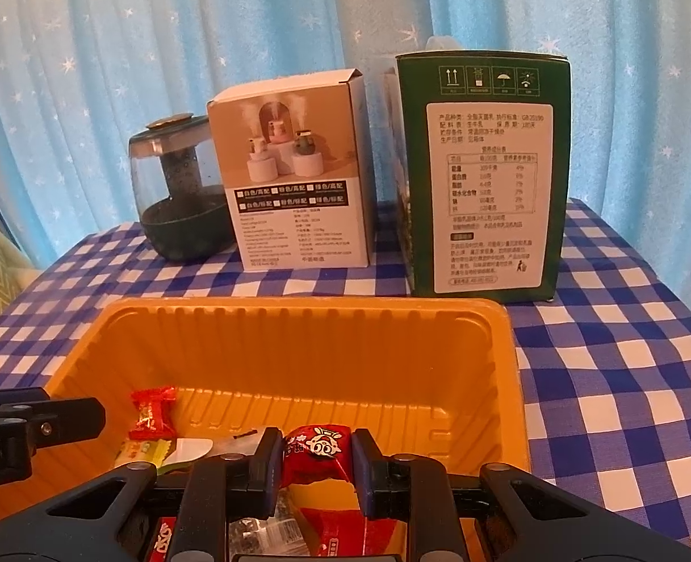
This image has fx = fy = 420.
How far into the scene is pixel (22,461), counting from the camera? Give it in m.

About 0.099 m.

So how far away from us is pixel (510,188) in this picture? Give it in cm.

About 29.2 cm.

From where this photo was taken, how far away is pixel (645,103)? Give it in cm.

About 49.0 cm.

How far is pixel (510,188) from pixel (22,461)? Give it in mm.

About 322 mm.

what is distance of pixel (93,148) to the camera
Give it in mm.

About 804 mm.

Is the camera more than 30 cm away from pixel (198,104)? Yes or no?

Yes.

